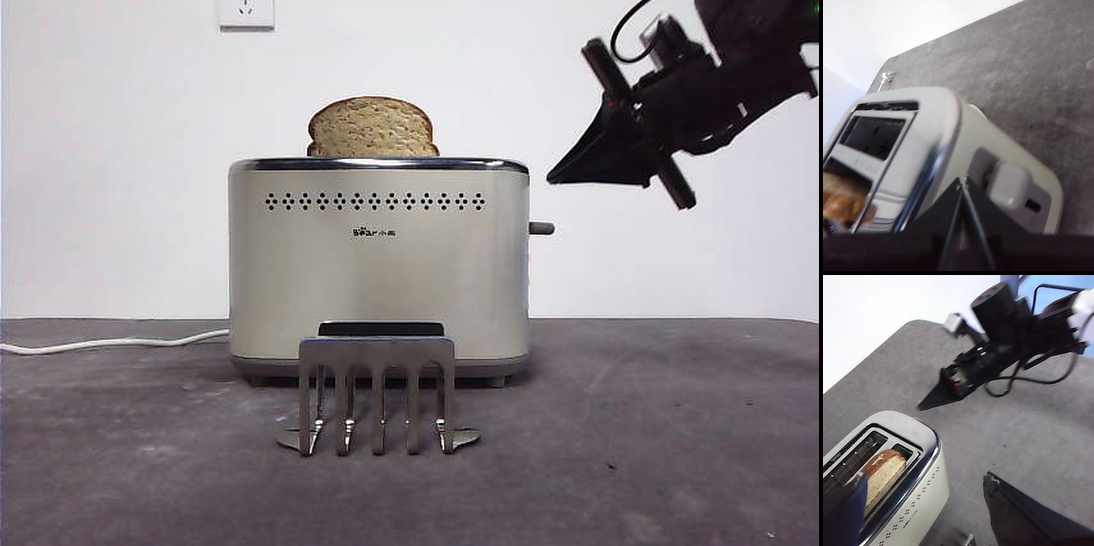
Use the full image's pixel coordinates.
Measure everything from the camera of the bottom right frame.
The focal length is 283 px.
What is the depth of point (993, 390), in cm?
75.2
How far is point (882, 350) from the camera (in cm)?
94.4
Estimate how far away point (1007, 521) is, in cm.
10.0
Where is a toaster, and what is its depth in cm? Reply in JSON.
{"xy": [910, 506], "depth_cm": 40.6}
